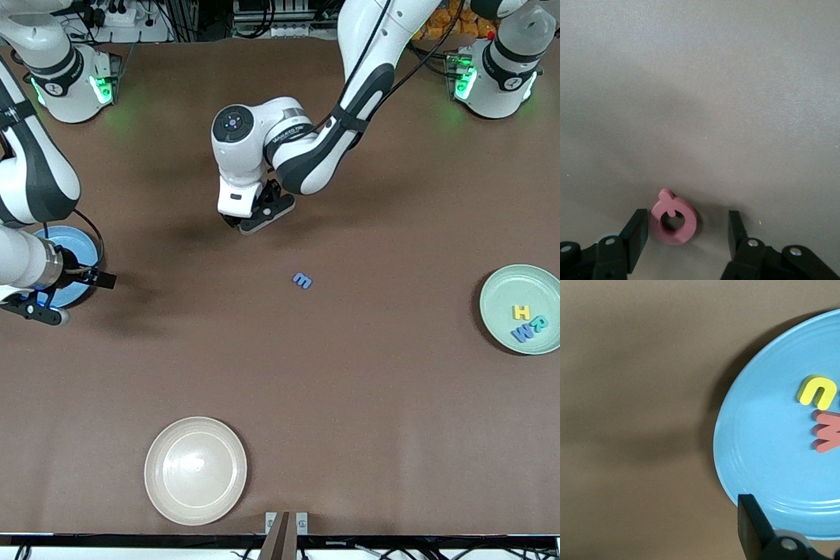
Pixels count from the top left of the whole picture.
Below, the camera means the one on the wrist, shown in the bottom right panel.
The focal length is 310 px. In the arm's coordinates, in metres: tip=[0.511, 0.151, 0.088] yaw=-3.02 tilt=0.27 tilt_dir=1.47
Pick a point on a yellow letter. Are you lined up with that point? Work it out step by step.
Yellow letter: pixel (817, 389)
Going straight down, the gripper lands at: (660, 419)
Error right in the image ~ 0.119 m
Error up in the image ~ 0.029 m
Image right, in the arm's axes = (cos(yaw), sin(yaw)) = (cos(-3.02), sin(-3.02)) = (-0.993, -0.121)
Image up, in the arm's axes = (-sin(yaw), cos(yaw)) = (0.121, -0.993)
Move = error right * image right + error up * image up = 0.119 * (-0.993, -0.121) + 0.029 * (0.121, -0.993) = (-0.115, -0.043) m
New position = tip + move = (0.511, 0.151) + (-0.115, -0.043) = (0.396, 0.108) m
Distance to move = sqrt((-0.115)**2 + (-0.043)**2) = 0.123 m
Lined up (within 0.02 m)? 0.123 >= 0.02, so no
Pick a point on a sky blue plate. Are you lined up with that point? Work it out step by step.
Sky blue plate: pixel (769, 458)
Going straight down, the gripper lands at: (660, 419)
Error right in the image ~ 0.091 m
Error up in the image ~ -0.032 m
Image right, in the arm's axes = (cos(yaw), sin(yaw)) = (cos(-3.02), sin(-3.02)) = (-0.993, -0.121)
Image up, in the arm's axes = (-sin(yaw), cos(yaw)) = (0.121, -0.993)
Move = error right * image right + error up * image up = 0.091 * (-0.993, -0.121) + (-0.032) * (0.121, -0.993) = (-0.094, 0.021) m
New position = tip + move = (0.511, 0.151) + (-0.094, 0.021) = (0.417, 0.172) m
Distance to move = sqrt((-0.094)**2 + 0.021**2) = 0.096 m
Lined up (within 0.02 m)? 0.096 >= 0.02, so no
